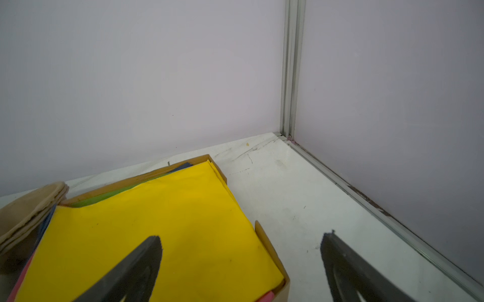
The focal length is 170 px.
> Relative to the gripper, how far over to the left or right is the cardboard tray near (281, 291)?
Right: 31 millimeters
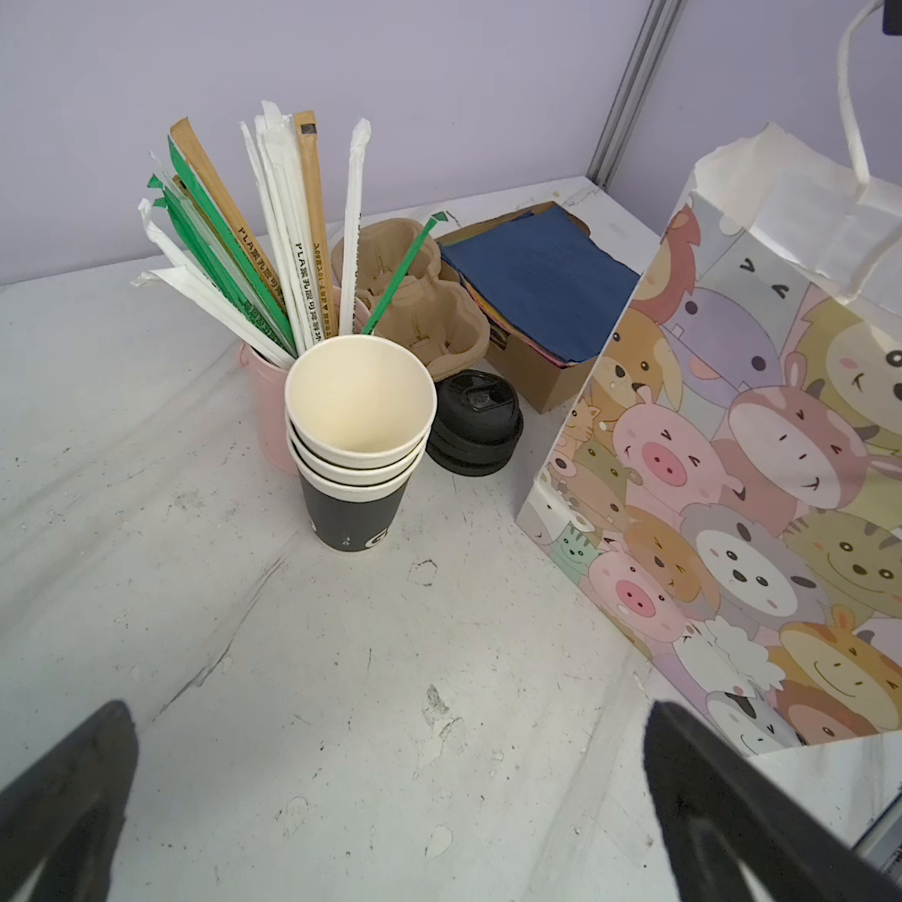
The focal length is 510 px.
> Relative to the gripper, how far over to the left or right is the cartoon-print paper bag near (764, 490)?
Right: 177 millimeters
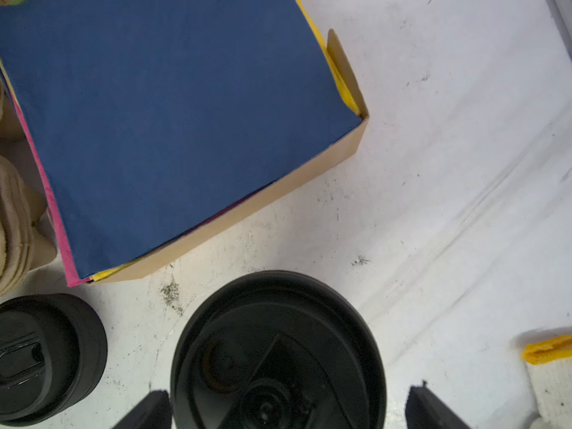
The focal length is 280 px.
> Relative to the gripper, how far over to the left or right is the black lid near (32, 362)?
Left: 185 millimeters
